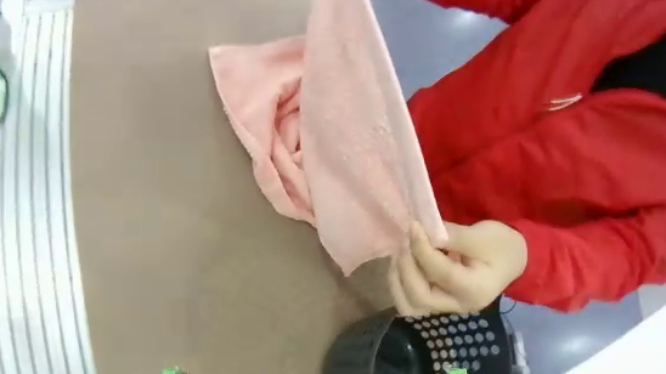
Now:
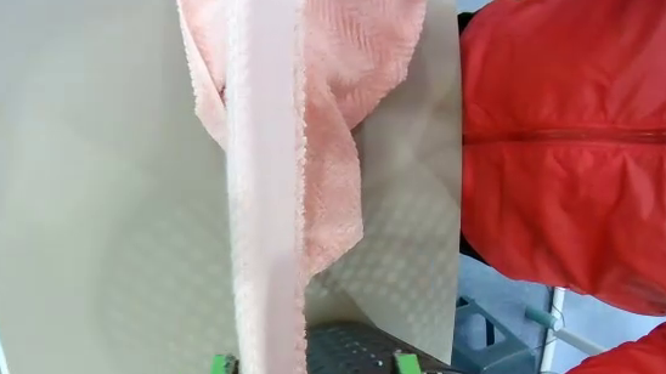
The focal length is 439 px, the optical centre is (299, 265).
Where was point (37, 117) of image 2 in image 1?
[128, 183]
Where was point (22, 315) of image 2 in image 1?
[117, 340]
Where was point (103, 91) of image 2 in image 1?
[179, 166]
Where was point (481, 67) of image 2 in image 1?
[418, 133]
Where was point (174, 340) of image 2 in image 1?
[248, 349]
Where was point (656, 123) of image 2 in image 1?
[530, 114]
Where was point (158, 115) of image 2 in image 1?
[220, 182]
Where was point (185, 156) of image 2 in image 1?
[242, 208]
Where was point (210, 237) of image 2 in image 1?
[267, 264]
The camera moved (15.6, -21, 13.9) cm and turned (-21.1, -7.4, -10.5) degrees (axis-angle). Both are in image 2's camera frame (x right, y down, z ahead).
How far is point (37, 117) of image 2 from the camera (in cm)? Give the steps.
In image 1: (128, 183)
Lens distortion: too large to triangulate
Estimated depth ≈ 40.3 cm
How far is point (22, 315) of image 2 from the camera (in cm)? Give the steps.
In image 1: (117, 340)
Lens distortion: too large to triangulate
Estimated depth ≈ 44.6 cm
